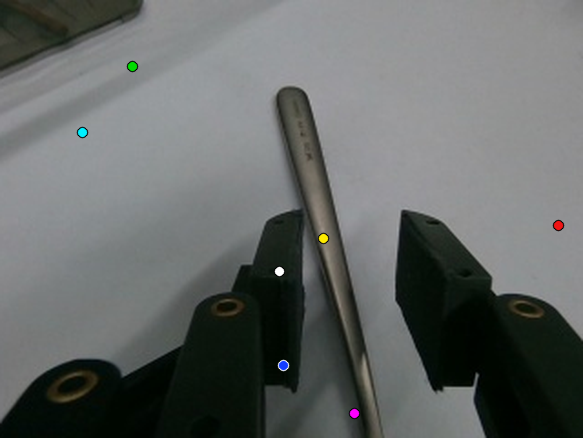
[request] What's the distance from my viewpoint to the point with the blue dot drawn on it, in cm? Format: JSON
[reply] {"answer_cm": 7.8}
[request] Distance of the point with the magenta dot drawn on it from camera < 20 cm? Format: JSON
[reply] {"answer": true}
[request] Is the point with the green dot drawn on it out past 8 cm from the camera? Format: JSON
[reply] {"answer": true}
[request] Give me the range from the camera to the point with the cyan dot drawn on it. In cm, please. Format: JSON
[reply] {"answer_cm": 14.1}
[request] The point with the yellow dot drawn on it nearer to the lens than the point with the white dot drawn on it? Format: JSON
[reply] {"answer": false}
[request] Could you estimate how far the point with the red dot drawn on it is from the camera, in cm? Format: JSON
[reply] {"answer_cm": 14.5}
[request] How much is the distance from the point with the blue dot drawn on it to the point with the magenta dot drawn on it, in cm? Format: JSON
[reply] {"answer_cm": 4.2}
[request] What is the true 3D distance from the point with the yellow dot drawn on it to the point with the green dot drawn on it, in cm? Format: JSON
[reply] {"answer_cm": 10.1}
